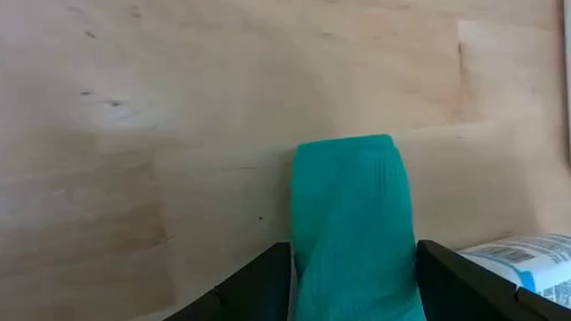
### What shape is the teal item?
It is roughly rectangular with rounded corners.

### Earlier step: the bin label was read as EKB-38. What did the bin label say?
It said EKB-38

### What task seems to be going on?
The gripper seems to be grasping or placing a soft-looking item on a wooden surface.

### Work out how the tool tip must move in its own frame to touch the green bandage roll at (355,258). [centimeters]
left by 0.2 centimetres, up by 0.6 centimetres, back by 0.7 centimetres

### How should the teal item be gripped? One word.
Gently

